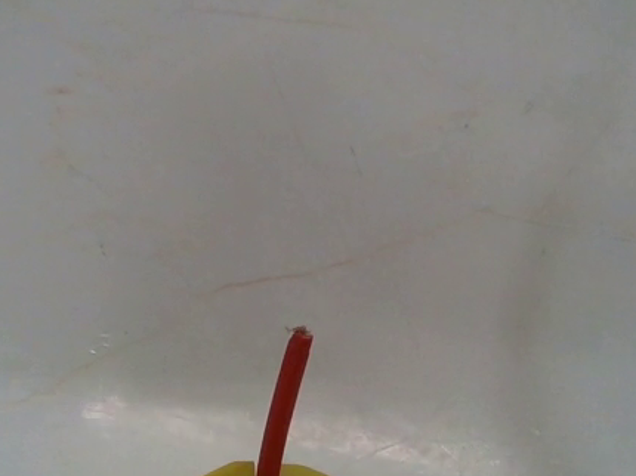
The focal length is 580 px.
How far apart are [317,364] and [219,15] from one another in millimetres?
66

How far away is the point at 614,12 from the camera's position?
107 millimetres

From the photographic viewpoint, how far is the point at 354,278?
11.1 centimetres

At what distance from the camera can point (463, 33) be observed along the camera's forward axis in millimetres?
105

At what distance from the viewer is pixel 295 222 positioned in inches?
4.25

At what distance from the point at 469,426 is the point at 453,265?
34mm

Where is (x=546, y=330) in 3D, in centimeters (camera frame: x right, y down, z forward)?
(4.4, 1.8, 11.7)

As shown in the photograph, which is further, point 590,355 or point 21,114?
point 590,355

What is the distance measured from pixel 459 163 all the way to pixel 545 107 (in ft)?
0.058

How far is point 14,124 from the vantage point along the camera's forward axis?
3.90 inches

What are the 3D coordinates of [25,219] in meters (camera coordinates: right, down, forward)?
(-0.054, -0.003, 0.102)

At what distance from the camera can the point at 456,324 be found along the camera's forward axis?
115 mm

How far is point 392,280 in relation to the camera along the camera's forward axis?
112 mm

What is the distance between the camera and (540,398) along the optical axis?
0.120m

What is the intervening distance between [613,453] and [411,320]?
0.053 metres

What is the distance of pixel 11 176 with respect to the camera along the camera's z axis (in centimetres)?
10.0

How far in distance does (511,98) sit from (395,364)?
53 mm

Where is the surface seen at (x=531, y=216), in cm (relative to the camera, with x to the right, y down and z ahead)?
(3.9, -0.4, 11.3)

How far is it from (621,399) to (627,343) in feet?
0.040
